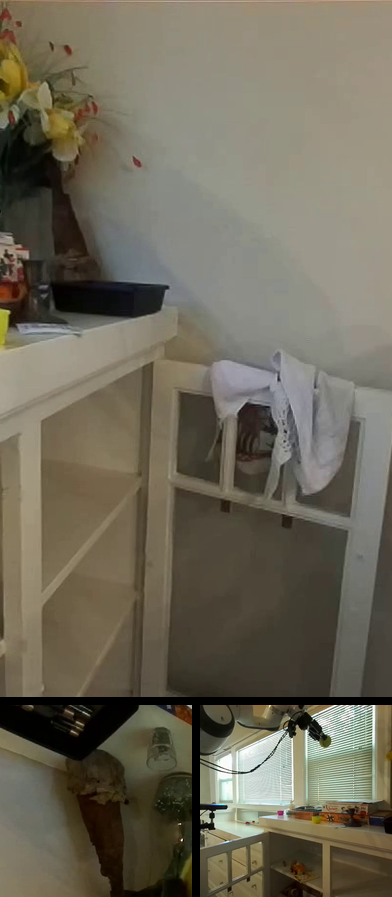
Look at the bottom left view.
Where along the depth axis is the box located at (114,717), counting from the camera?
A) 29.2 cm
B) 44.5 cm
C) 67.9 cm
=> C
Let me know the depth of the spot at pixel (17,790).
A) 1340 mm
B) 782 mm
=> B
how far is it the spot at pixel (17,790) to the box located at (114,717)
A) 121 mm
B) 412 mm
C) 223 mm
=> C
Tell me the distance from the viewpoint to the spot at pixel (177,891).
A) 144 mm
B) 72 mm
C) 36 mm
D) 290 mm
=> A
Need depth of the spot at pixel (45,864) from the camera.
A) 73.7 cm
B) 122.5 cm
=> A
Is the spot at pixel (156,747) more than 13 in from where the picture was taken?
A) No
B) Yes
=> B
